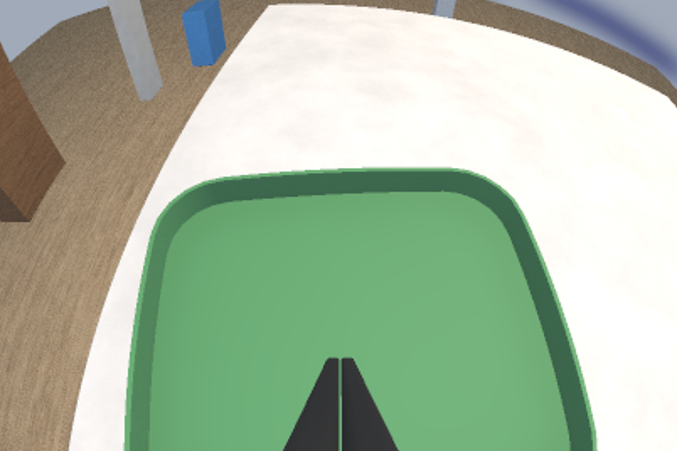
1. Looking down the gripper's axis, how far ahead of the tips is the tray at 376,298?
7 centimetres
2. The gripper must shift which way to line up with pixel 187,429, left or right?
left
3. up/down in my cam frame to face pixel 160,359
down
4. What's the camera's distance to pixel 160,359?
17 centimetres
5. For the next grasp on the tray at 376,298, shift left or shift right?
right
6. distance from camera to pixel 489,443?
16 centimetres
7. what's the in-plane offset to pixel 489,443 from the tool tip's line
8 centimetres to the right, 6 centimetres down
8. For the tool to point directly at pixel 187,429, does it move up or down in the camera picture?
down
